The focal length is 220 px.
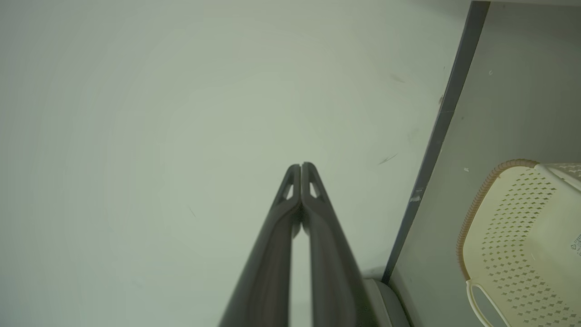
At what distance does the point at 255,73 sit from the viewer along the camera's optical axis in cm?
46.9

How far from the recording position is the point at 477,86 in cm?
49.0

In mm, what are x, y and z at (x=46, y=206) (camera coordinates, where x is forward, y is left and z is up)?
(539, 622, -117)

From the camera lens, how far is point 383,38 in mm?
478

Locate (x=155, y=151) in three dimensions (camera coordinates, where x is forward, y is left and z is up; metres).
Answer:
(0.504, 0.305, 0.023)

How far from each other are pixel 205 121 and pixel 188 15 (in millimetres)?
201

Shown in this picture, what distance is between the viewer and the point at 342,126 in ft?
1.85

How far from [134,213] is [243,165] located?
1.083 feet

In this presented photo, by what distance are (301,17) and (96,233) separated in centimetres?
74.9

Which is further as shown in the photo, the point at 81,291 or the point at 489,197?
the point at 81,291

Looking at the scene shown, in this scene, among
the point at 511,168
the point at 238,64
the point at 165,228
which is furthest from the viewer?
the point at 165,228

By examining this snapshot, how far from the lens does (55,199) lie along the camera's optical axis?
0.53 meters

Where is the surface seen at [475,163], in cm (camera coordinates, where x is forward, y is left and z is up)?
(52.5, -44.2, -0.6)

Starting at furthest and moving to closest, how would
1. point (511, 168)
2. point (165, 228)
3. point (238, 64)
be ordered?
point (165, 228), point (238, 64), point (511, 168)

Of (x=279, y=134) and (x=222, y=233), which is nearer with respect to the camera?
(x=279, y=134)

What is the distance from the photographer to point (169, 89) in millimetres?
451

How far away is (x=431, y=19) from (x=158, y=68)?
0.57m

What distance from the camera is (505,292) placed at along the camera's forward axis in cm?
37.8

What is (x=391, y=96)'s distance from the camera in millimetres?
551

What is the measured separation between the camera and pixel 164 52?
0.42m

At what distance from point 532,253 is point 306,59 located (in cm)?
57.9

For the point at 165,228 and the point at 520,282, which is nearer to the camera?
the point at 520,282

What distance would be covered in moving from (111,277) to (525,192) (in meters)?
1.07
